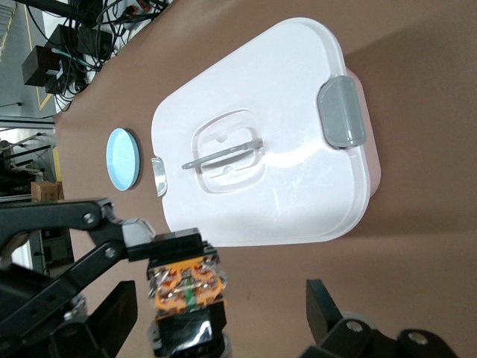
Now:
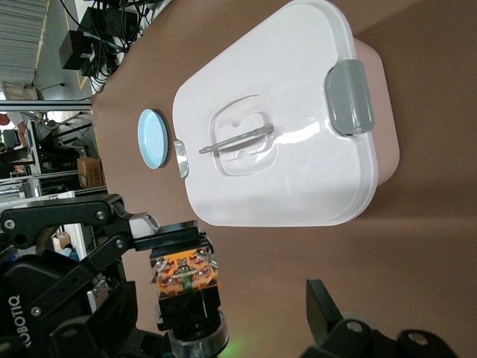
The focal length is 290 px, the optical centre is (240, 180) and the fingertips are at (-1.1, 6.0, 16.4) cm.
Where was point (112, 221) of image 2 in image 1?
[102, 226]
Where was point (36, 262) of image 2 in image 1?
[1, 278]
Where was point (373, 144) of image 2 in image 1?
[365, 157]
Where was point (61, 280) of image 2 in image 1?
[34, 298]
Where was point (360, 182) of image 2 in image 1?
[354, 195]
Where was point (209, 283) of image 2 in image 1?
[216, 297]
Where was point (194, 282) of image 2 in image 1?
[199, 296]
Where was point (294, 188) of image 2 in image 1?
[284, 203]
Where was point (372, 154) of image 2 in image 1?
[364, 167]
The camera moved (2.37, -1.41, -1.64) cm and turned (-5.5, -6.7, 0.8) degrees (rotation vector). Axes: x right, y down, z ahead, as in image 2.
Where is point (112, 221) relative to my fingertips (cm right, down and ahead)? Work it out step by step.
Same point in image 1: (102, 226)
Lens distortion: small
Without the rotation = (102, 226) rotated by (5.5, 6.7, -0.8) degrees = (143, 198)
Disparity in x = 143 − 112 = 31 px
Pixels from centre = 143 − 240 = -97 px
Depth = (focal length × move right − pixels from centre × move ahead) ÷ disparity = (290 × 2.37 − (-97) × (-1.64)) ÷ 31 = (687.3 − 159.08) ÷ 31 = 528.22 ÷ 31 = 17.0 cm
Right of the camera = (x − centre x) × depth ÷ focal length = (112 − 240) × 17.0 ÷ 290 = -7.5 cm
Down from the camera = (y − centre y) × depth ÷ focal length = (221 − 180) × 17.0 ÷ 290 = 2.4 cm
Offset = (right, down, depth) − fingertips = (-7.5, 2.4, 17.0) − (-1.1, 6.0, 16.4) = (-6.4, -3.6, 0.6) cm
Between the fingers? no
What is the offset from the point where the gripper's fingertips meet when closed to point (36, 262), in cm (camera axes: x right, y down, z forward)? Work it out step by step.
Same point in image 1: (1, 278)
Lens distortion: small
Without the rotation = (1, 278) rotated by (5.5, 6.7, -0.8) degrees = (59, 244)
Disparity in x = 59 − 36 = 23 px
Pixels from centre = 59 − 240 = -181 px
Depth = (focal length × move right − pixels from centre × move ahead) ÷ disparity = (290 × 2.37 − (-181) × (-1.64)) ÷ 23 = (687.3 − 296.84) ÷ 23 = 390.46 ÷ 23 = 17.0 cm
Right of the camera ≈ -12.2 cm
Down from the camera ≈ 4.9 cm
Offset = (right, down, depth) − fingertips = (-12.2, 4.9, 17.0) − (-1.1, 6.0, 16.4) = (-11.1, -1.1, 0.6) cm
Between the fingers? no
